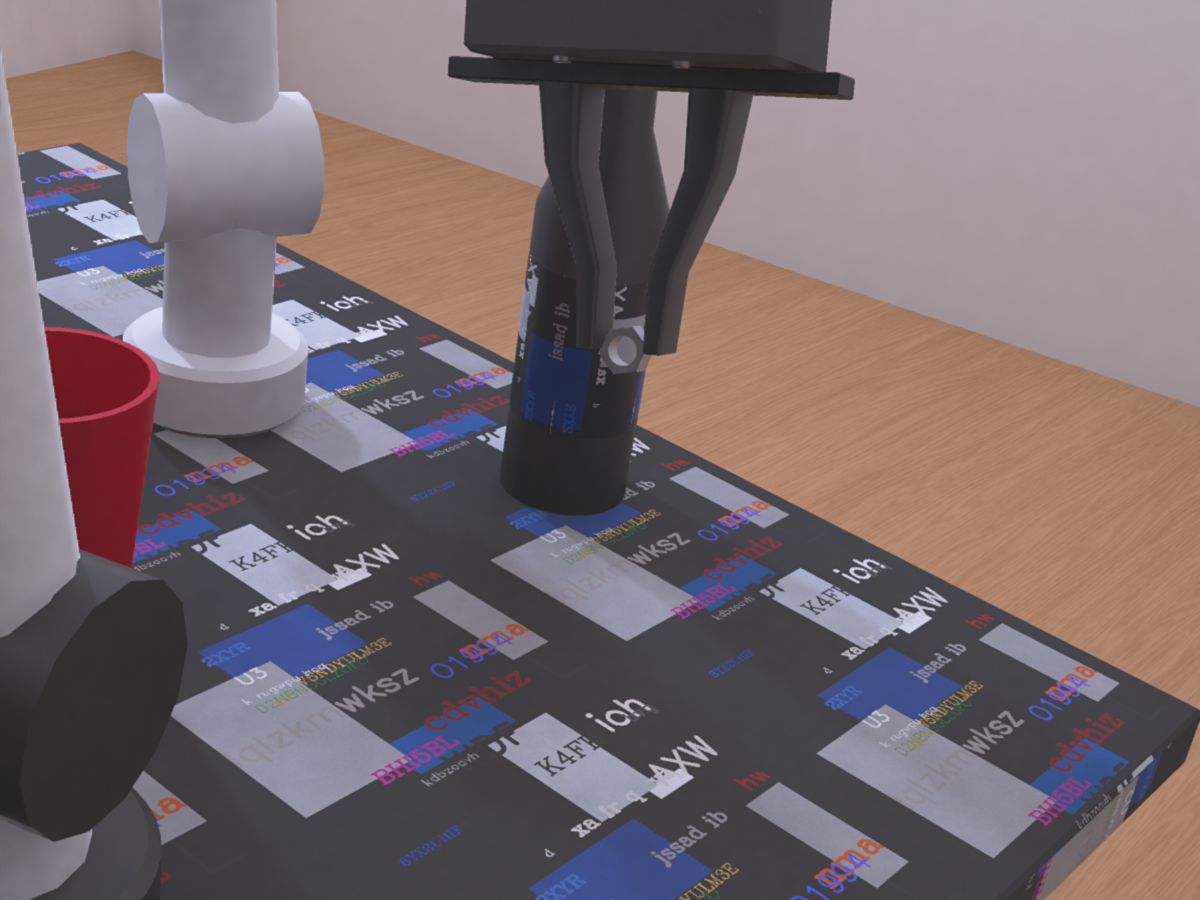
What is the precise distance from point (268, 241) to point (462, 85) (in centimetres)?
327.1

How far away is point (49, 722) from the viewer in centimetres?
45.6

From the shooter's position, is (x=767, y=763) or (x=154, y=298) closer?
(x=767, y=763)

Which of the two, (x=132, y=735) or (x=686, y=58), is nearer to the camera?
(x=686, y=58)

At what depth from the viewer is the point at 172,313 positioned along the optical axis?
0.824 m

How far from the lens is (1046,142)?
3.379 meters

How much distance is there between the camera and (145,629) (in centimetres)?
48.8

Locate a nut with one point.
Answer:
(611, 350)

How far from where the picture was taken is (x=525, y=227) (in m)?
3.749

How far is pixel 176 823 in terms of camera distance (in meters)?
0.593

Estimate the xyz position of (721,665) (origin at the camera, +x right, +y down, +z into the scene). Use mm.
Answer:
(49, 88, 723)

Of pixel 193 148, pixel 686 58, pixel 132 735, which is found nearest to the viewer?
pixel 686 58

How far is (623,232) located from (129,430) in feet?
0.778

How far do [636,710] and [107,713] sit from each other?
0.254 meters

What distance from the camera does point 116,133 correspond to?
12.812 ft

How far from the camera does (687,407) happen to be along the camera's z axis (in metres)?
3.084

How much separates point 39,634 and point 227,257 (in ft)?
1.235

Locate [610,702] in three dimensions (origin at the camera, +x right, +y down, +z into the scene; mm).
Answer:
(4, 98, 689)
